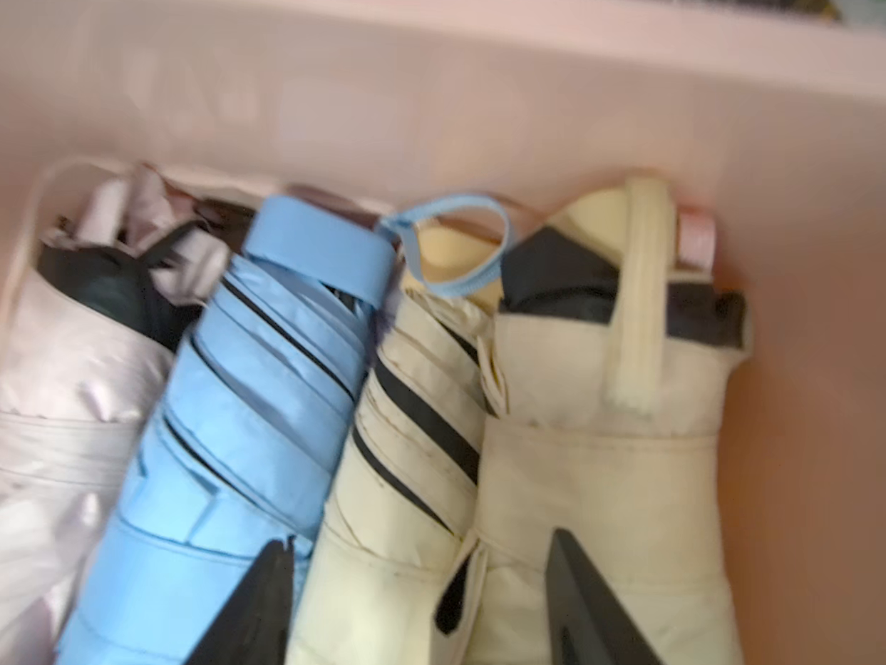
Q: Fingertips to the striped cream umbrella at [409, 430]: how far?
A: 2.1 inches
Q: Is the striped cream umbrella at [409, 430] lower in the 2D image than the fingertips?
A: no
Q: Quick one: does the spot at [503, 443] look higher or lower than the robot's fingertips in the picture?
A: higher
